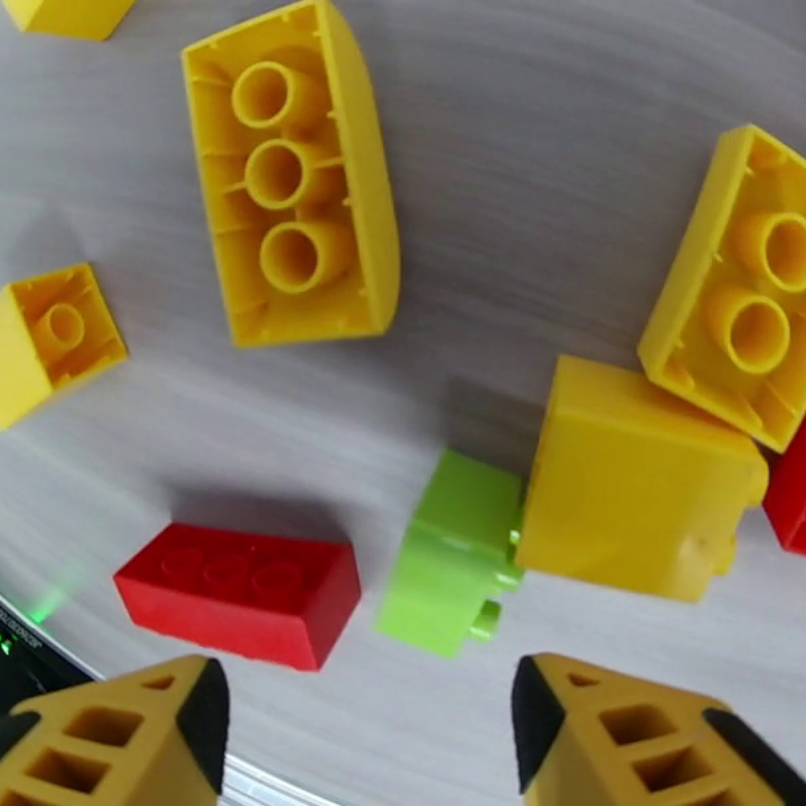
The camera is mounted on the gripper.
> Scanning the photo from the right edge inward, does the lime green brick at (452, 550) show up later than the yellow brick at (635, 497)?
yes
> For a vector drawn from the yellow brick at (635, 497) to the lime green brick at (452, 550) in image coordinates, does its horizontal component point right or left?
left
